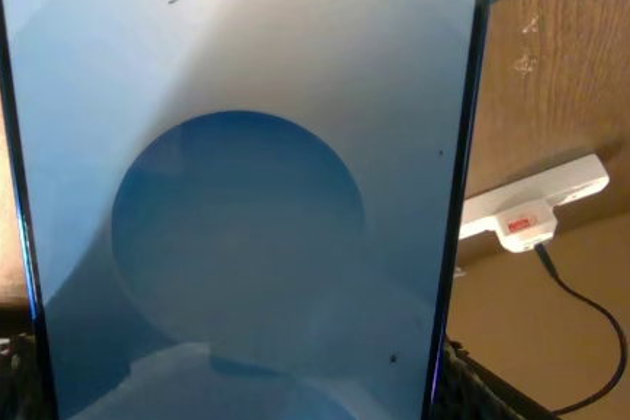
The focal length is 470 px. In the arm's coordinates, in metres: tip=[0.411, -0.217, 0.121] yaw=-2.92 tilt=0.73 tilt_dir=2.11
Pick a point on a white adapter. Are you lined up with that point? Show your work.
White adapter: at (508, 212)
Where the gripper would land, going straight down: (246, 368)
Offset right in the image ≈ 0.281 m
Offset up in the image ≈ -0.303 m (measured in the arm's xy plane; from this camera angle, the point appears above the landing spot)
Image right, in the arm's axes = (cos(yaw), sin(yaw)) = (cos(-2.92), sin(-2.92)) = (-0.976, -0.220)
Image up, in the arm's axes = (-sin(yaw), cos(yaw)) = (0.220, -0.976)
Move = offset right × image right + offset up × image up = 0.281 × (-0.976, -0.220) + (-0.303) × (0.220, -0.976) = (-0.341, 0.234) m
New position = tip + move = (0.411, -0.217) + (-0.341, 0.234) = (0.070, 0.017) m
Length of the move = √((-0.341)² + 0.234²) = 0.414 m
Lined up (within 0.02 m)? 0.414 ≥ 0.02, so no
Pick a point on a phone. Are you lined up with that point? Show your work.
Phone: at (238, 76)
Where the gripper would land, going straight down: (246, 368)
Offset right in the image ≈ 0.009 m
Offset up in the image ≈ 0.041 m
Image right, in the arm's axes = (cos(yaw), sin(yaw)) = (cos(-2.92), sin(-2.92)) = (-0.976, -0.220)
Image up, in the arm's axes = (-sin(yaw), cos(yaw)) = (0.220, -0.976)
Move = offset right × image right + offset up × image up = 0.009 × (-0.976, -0.220) + 0.041 × (0.220, -0.976) = (0.000, -0.042) m
New position = tip + move = (0.411, -0.217) + (0.000, -0.042) = (0.411, -0.259) m
Length of the move = √(0.000² + (-0.042)²) = 0.042 m
Lined up (within 0.02 m)? 0.042 ≥ 0.02, so no
